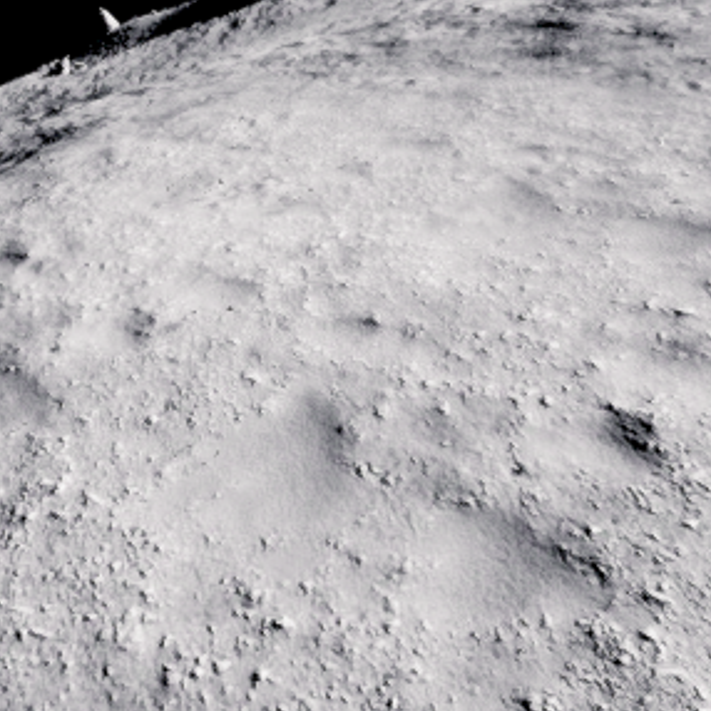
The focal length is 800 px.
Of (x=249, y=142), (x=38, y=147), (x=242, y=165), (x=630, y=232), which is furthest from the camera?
(x=38, y=147)

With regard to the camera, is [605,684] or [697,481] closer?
[605,684]

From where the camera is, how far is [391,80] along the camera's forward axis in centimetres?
1406

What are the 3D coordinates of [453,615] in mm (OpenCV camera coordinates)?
(529, 1427, 4238)

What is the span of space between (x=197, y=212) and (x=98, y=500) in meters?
4.84

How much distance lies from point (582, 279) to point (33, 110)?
28.4 meters

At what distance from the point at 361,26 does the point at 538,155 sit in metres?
15.1

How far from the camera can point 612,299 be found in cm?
661

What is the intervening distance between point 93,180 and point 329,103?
13.7 feet

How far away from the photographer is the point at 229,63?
24.5 meters

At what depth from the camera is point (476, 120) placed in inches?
435

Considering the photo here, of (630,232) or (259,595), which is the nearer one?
(259,595)

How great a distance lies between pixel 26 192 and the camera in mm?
10585

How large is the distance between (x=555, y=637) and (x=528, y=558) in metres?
0.55

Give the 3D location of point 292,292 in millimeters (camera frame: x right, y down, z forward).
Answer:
(-597, -535, 7329)

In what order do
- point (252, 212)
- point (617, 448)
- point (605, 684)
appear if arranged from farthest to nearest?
1. point (252, 212)
2. point (617, 448)
3. point (605, 684)

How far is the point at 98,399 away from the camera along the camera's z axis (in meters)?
6.31

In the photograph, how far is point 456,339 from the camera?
6403 millimetres

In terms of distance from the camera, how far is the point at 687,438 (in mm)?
5172

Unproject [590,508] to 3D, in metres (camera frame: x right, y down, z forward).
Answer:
(1.38, 0.93, 4.78)

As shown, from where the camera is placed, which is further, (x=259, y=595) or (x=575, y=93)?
(x=575, y=93)

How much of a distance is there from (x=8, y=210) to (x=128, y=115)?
280 inches

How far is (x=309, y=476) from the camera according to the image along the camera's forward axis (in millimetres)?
5295
